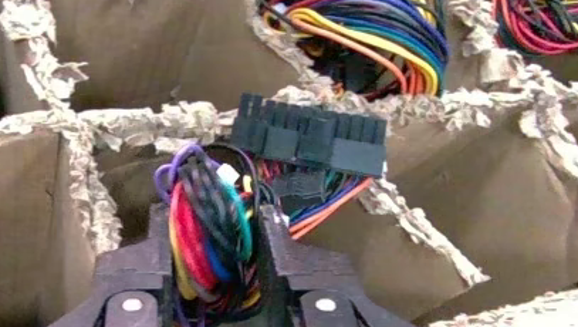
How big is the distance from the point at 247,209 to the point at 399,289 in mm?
87

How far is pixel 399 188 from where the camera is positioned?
279 mm

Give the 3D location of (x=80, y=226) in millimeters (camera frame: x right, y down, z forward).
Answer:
(-59, 18, 169)

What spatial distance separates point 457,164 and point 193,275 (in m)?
0.169

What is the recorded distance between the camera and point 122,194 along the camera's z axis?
19.9 centimetres

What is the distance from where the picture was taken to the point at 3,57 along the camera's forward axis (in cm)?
21.8

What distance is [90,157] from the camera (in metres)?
0.177

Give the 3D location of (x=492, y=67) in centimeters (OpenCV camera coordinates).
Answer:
(8.2, -3.9, 28.0)

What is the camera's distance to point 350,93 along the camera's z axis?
0.743 ft

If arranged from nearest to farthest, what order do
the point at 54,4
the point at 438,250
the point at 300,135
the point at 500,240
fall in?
the point at 300,135 → the point at 438,250 → the point at 54,4 → the point at 500,240

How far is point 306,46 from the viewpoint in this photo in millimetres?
233

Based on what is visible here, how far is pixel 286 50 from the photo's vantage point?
0.232 meters

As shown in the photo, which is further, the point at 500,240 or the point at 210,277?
the point at 500,240

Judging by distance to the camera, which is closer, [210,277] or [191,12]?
[210,277]

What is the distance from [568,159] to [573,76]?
0.077 m

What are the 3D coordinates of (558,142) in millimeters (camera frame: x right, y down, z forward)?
(102, -7, 263)

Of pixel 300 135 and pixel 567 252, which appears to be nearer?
pixel 300 135

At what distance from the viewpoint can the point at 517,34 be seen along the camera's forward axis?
0.306 metres

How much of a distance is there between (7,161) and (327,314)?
0.380 ft

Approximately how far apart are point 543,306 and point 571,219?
79 millimetres

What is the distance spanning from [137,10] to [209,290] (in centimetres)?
15.8

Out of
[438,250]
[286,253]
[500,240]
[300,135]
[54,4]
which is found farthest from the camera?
[500,240]

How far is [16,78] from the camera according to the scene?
0.202 meters
